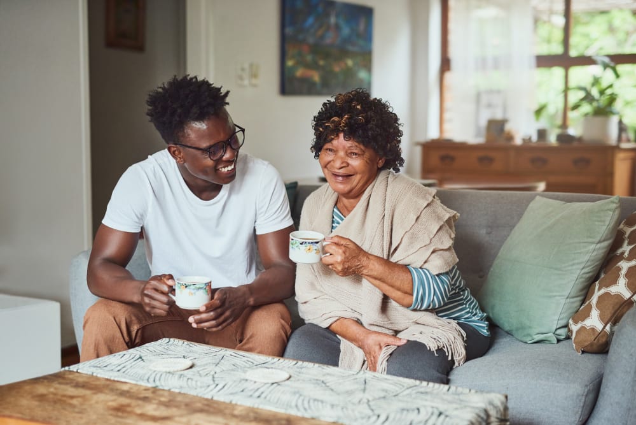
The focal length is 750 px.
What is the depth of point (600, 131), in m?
4.926
